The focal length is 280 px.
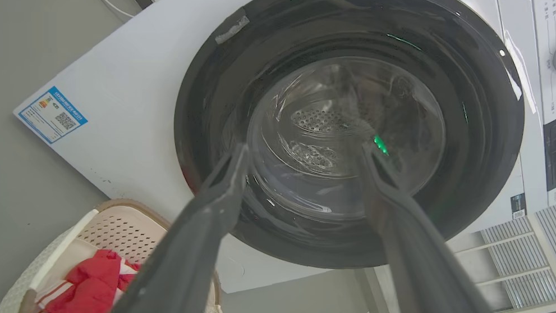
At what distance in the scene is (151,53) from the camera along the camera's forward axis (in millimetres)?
381

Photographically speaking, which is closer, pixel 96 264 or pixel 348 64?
pixel 348 64

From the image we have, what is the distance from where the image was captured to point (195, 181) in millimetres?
464

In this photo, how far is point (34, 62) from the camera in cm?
57.7

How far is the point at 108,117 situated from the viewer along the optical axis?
458mm

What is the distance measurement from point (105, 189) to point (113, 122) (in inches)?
6.85

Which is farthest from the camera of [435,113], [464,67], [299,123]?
[299,123]

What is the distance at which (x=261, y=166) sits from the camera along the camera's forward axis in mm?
481

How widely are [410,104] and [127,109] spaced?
0.433 m

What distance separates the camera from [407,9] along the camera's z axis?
28.1cm

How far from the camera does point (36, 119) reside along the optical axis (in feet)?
1.593

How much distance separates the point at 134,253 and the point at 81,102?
0.298 meters

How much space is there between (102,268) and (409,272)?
0.556 m

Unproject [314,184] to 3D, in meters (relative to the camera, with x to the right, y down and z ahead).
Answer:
(0.070, 0.053, 0.532)

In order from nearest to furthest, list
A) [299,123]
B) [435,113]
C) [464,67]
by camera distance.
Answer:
[464,67] → [435,113] → [299,123]

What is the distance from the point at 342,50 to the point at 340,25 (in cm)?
3.5

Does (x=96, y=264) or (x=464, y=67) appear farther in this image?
(x=96, y=264)

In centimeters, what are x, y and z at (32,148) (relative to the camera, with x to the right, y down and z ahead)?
(-44.1, -1.6, 52.2)

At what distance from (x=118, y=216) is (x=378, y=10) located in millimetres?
510

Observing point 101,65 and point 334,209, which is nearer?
point 101,65

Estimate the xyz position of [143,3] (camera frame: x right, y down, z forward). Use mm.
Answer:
(-449, -510, 909)

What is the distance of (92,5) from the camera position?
764 millimetres

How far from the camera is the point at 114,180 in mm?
548
